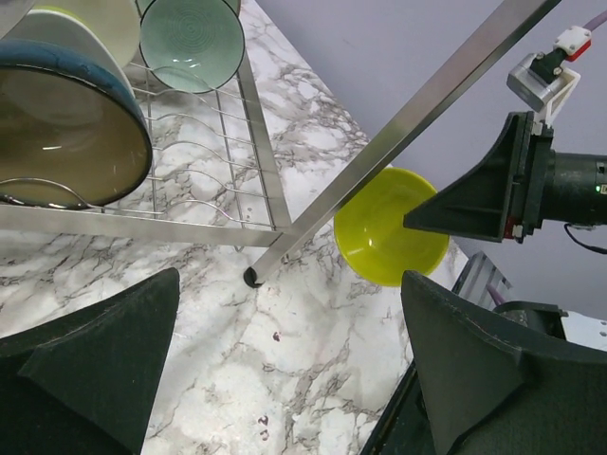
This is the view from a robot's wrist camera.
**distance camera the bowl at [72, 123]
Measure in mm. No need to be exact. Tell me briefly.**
263 millimeters.

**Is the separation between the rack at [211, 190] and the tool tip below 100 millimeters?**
No.

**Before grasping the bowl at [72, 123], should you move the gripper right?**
No.

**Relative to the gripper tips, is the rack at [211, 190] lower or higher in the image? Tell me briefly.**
In the image, the rack at [211, 190] appears higher than the gripper tips.

